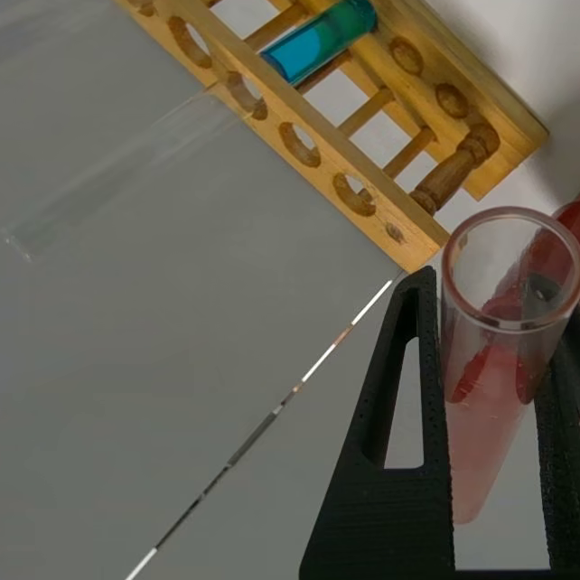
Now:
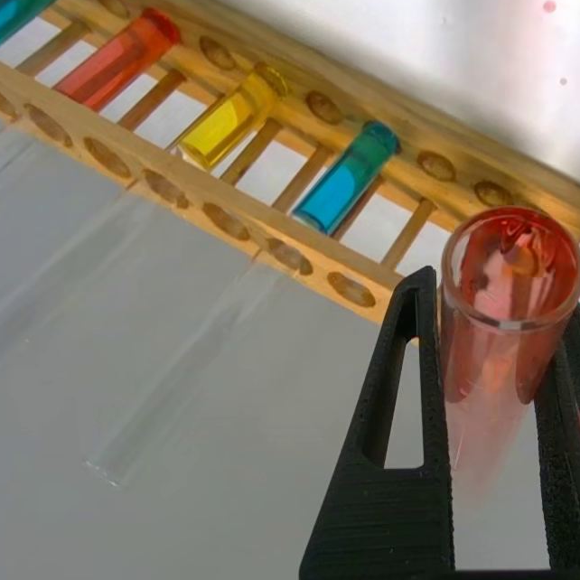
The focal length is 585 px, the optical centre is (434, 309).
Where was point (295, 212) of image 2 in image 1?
[264, 54]
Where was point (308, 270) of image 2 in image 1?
[262, 115]
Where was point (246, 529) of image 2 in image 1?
[127, 369]
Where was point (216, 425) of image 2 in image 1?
[116, 263]
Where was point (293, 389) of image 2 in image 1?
[203, 247]
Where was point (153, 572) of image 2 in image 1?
[20, 388]
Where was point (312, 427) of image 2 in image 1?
[214, 288]
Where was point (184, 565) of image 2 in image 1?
[55, 389]
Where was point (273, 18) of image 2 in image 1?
out of view
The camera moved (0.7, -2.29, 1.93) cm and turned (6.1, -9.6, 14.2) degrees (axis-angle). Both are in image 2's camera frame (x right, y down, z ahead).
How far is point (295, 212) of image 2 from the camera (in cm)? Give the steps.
In image 1: (264, 54)
Lens distortion: small
With the camera's turn undone = (264, 54) rotated by (-6.1, 9.6, -14.2) degrees = (324, 167)
Disparity in y = 167 - 212 = -45 px
Pixels from centre = 167 - 309 = -142 px
Depth = (focal length * move down - pixels from centre * move ahead) / disparity = (585 * (-2.29) - (-142) * 1.93) / (-45) = (-1339.65 - (-274.06)) / (-45) = -1065.59 / (-45) = 23.7 cm
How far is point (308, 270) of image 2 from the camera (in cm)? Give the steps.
In image 1: (262, 115)
Lens distortion: small
With the camera's turn undone = (262, 115) rotated by (-6.1, 9.6, -14.2) degrees = (335, 221)
Disparity in y = 221 - 270 = -49 px
Pixels from centre = 221 - 309 = -88 px
Depth = (focal length * move down - pixels from centre * move ahead) / disparity = (585 * (-2.29) - (-88) * 1.93) / (-49) = (-1339.65 - (-169.84)) / (-49) = -1169.81 / (-49) = 23.9 cm
